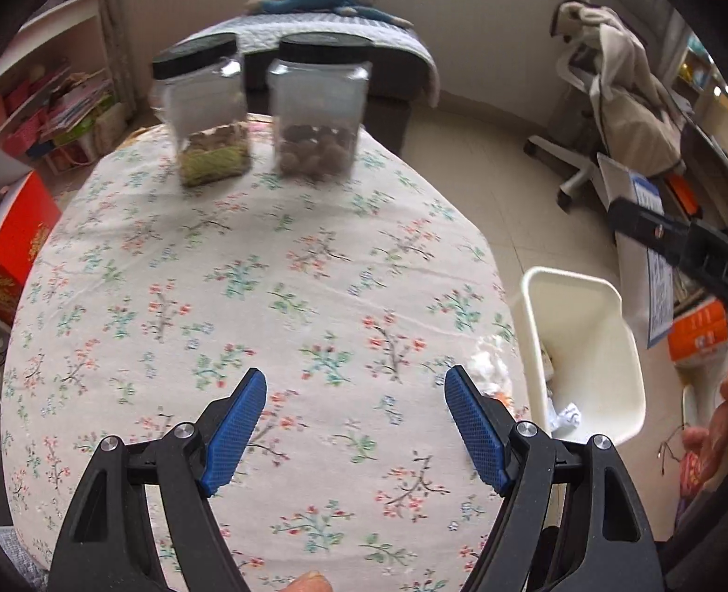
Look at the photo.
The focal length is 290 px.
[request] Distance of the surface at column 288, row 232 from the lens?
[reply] approximately 262 mm
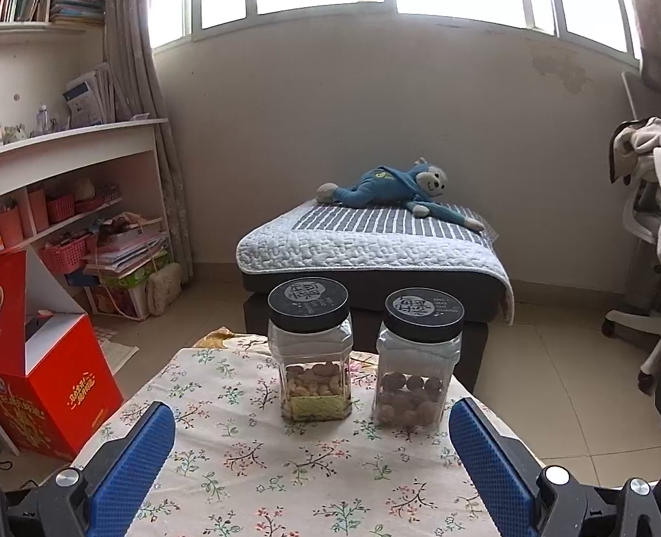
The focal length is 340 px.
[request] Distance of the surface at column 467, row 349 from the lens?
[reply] approximately 667 mm
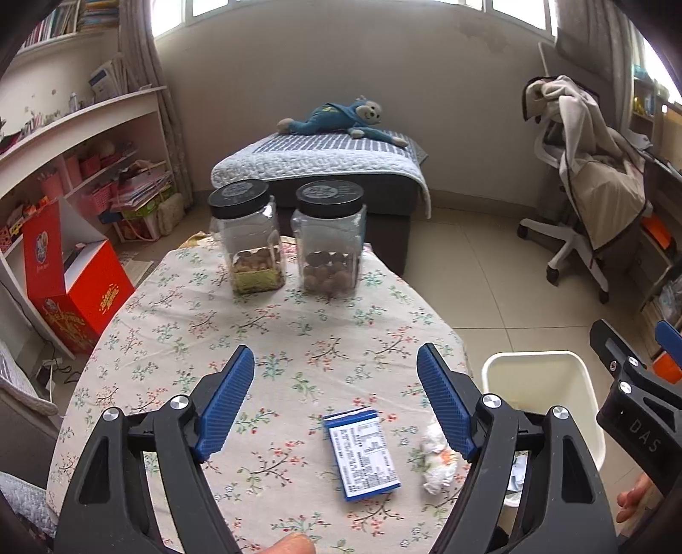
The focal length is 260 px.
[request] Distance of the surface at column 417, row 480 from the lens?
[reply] approximately 207 mm
